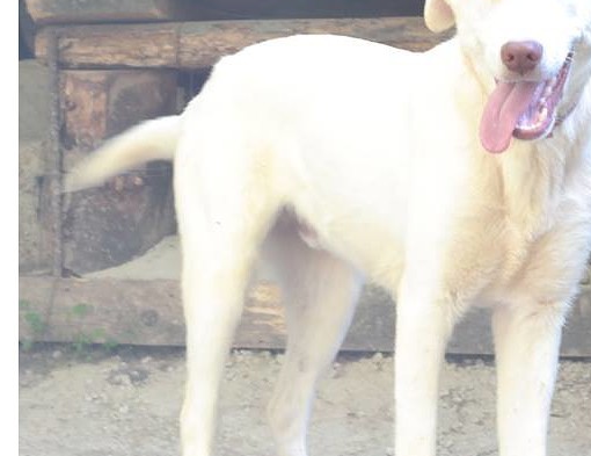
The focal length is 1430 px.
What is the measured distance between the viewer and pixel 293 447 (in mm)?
4226

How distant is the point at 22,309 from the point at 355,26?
1.81 meters

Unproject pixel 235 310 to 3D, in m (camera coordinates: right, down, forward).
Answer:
(-0.17, 0.23, 4.07)

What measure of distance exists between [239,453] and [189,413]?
1342 millimetres

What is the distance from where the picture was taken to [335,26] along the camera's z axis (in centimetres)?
573

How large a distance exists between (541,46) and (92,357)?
134 inches

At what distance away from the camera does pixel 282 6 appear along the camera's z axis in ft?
19.8

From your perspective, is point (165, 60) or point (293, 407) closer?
point (293, 407)

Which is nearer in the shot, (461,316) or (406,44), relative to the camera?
(461,316)

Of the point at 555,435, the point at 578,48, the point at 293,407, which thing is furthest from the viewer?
the point at 555,435

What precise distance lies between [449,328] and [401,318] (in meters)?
0.12

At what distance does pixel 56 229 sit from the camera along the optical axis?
19.8ft

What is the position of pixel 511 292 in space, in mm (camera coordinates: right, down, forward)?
(522, 156, 3439)

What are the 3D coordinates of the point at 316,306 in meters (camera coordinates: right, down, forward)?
(0.06, 0.23, 4.25)

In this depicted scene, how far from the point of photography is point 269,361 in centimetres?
585

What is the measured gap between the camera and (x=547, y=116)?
10.3ft

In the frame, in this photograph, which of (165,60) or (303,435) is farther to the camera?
(165,60)

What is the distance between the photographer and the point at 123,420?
565cm

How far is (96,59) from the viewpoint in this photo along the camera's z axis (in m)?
6.02

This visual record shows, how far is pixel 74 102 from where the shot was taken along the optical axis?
239 inches

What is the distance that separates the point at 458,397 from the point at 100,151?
73.2 inches

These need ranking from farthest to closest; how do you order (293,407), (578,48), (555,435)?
(555,435)
(293,407)
(578,48)

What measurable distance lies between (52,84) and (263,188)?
7.57 ft
